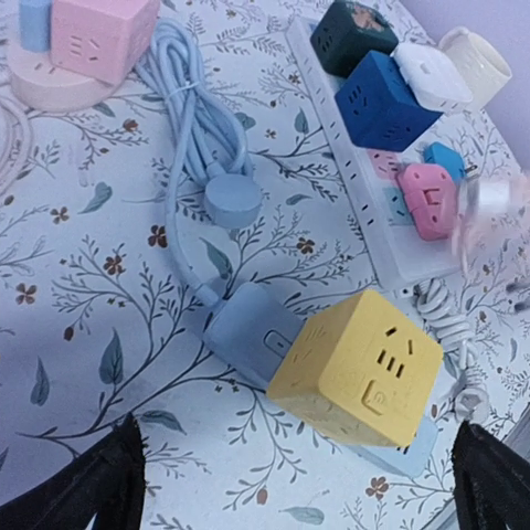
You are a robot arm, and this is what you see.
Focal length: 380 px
Q1. By how much, and which way, is the white power strip located at (405, 260) off to the side of the gripper, in meters? Reply in plain English.
A1. Laterally, the white power strip located at (405, 260) lies away from the gripper tips by 0.079 m right.

Q2. Is the pink adapter located at (101, 38) on the left or right of the gripper as seen in the photo? Reply in plain English.
A2. Relative to the end effector, the pink adapter located at (101, 38) falls on the left.

Q3. Before grasping the white plug located at (42, 85), what lateral and vertical alignment move is needed, in meters? Reply in plain English.
A3. To face the white plug located at (42, 85) head-on, the hand should translate 0.176 m left and 0.110 m up.

Q4. Estimate how far the blue cube socket located at (383, 115) sits to the left or right of the gripper tips. Answer in meters. Reply in plain English.
A4. The TCP must translate sideways to align with the blue cube socket located at (383, 115), by 0.063 m right.

Q5. Distance from the jaw tips to the white power strip located at (405, 260) along the approach axis, in meters? Reply in plain English.
A5. The forward offset of the white power strip located at (405, 260) from the gripper's fingertips along the gripper's axis is 0.185 m.

